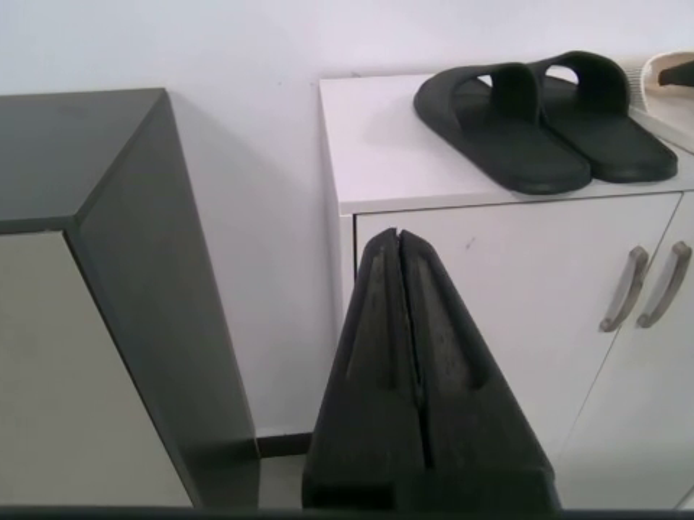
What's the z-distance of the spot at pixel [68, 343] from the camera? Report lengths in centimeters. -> The camera is 41.9 cm from the spot at pixel [68, 343].
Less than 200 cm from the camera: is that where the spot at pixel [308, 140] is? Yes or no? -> yes
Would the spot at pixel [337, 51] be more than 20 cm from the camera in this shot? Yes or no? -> yes
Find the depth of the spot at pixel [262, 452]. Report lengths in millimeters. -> About 1001 mm.
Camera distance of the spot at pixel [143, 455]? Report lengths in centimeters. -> Roughly 54.0 cm.
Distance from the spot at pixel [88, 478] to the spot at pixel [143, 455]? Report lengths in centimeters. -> roughly 8.9 cm
